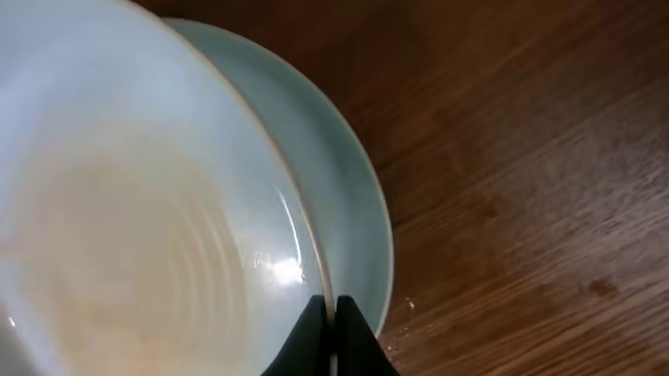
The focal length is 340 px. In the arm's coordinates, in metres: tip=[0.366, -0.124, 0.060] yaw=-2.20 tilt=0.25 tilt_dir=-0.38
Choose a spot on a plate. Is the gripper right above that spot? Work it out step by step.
Plate: at (361, 207)
Where the gripper would land: (340, 239)
Error right in the picture ≈ 0.009 m
Error up in the picture ≈ 0.015 m
Picture right, in the arm's axes = (cos(yaw), sin(yaw)) = (cos(-2.20), sin(-2.20)) = (-0.589, -0.808)
Picture up, in the arm's axes = (-sin(yaw), cos(yaw)) = (0.808, -0.589)
Move = error right × picture right + error up × picture up = 0.009 × (-0.589, -0.808) + 0.015 × (0.808, -0.589) = (0.007, -0.016) m
Goal = tip + move = (0.366, -0.124) + (0.007, -0.016) = (0.373, -0.140) m
Length of the move = √(0.007² + (-0.016)²) = 0.017 m
Lined up (within 0.02 m)? 0.017 < 0.02, so yes
